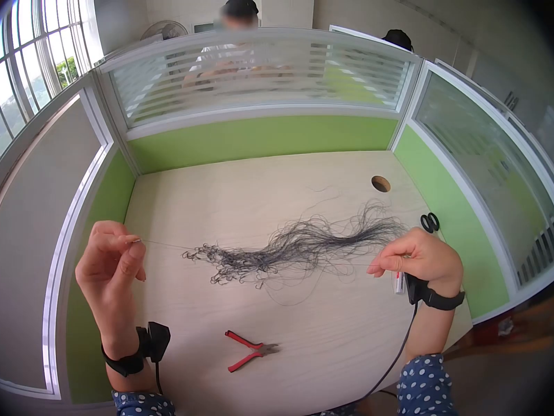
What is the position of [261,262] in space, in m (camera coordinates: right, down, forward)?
(-0.030, 0.101, 0.391)

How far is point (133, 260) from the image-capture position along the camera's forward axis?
0.470 feet

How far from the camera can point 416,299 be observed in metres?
0.25

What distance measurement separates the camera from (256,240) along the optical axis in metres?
0.42

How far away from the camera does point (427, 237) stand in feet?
0.65

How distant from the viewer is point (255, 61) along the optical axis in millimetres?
897

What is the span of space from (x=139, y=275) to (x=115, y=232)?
47 mm

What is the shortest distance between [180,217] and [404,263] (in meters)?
0.43

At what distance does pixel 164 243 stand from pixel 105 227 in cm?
27.3

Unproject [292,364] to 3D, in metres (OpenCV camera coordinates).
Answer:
(0.028, 0.250, 0.274)

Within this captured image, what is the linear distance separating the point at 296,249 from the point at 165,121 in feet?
1.45

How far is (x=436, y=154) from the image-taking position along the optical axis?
1.377ft

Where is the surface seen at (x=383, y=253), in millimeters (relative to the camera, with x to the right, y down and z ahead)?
(134, 57, 239)

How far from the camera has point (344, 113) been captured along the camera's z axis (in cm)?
52.8

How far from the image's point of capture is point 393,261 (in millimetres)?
227

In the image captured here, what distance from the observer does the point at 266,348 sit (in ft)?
0.97
